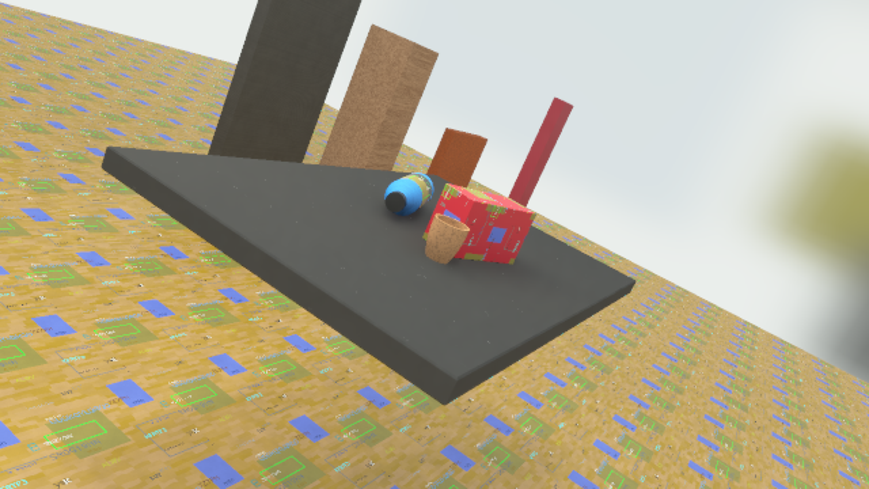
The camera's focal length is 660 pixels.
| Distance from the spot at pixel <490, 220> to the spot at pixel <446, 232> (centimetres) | 11 |
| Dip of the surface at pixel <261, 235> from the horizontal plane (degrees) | 0 |
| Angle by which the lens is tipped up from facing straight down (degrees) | 75 |
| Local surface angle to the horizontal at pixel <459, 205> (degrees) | 90 |
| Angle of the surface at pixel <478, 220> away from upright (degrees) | 0 |
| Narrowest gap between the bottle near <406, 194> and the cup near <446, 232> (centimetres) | 9 |
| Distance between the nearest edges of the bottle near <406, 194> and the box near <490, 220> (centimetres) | 5 |
